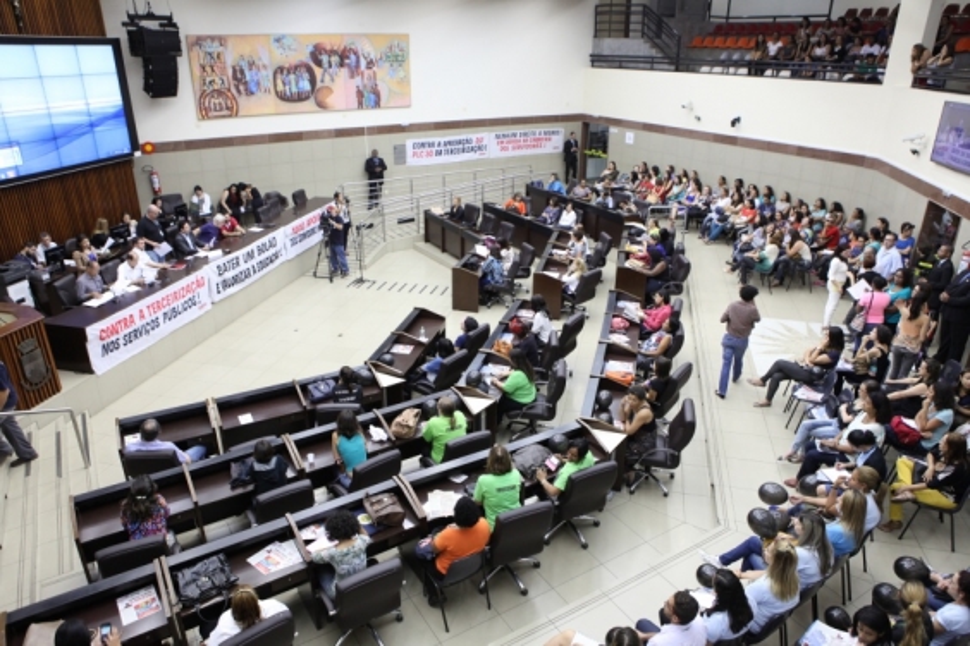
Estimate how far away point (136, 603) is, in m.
4.73
